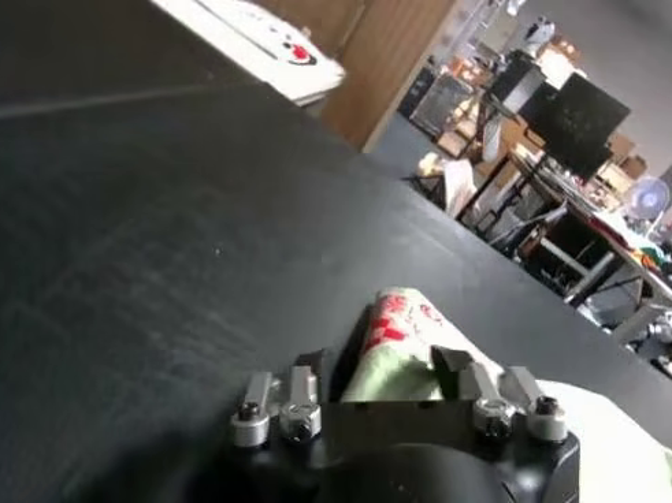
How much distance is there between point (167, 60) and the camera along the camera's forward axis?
447mm

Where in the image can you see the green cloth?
(627, 458)

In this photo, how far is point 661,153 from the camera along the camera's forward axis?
6.03 meters

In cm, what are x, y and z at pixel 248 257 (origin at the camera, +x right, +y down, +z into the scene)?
(-5.2, 0.4, 27.3)

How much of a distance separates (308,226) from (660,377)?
561mm

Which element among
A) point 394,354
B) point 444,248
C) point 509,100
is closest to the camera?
point 394,354

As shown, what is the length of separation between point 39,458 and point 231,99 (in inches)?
15.46

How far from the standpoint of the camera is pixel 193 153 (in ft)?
1.09

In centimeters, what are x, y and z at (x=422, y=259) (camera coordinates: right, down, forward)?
(8.4, 0.7, 43.0)

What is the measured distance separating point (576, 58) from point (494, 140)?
374.6 cm

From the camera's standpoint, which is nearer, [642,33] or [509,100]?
[509,100]

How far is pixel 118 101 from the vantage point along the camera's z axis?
332 millimetres

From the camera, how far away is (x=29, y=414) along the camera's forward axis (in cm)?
14.6

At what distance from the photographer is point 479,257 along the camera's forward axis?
528mm

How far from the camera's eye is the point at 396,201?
514 mm

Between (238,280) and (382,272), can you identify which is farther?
(382,272)

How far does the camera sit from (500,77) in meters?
2.82

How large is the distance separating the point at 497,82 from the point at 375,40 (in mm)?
1994
